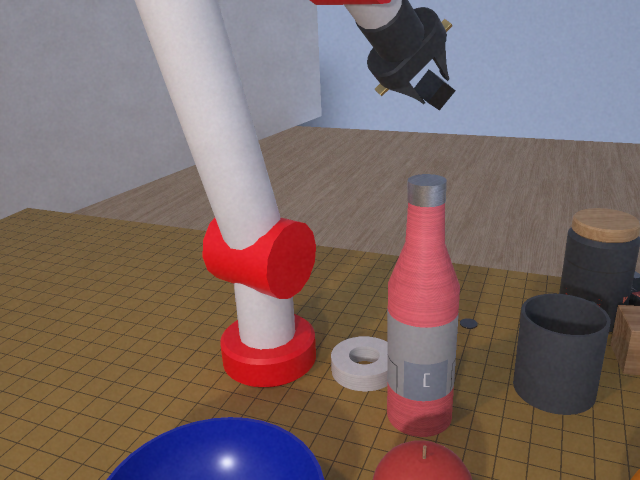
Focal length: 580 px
[request] What's the camera depth reading for the cube at (434,90), in meters?
[reply] 0.808m.
[request] Find the depth of the bottle at (422,317). Give it in meters.
[reply] 0.472m.
[request] Is it the jar at (601,258) or the spot at pixel (237,179) that's closer to the camera?
[reply] The spot at pixel (237,179).
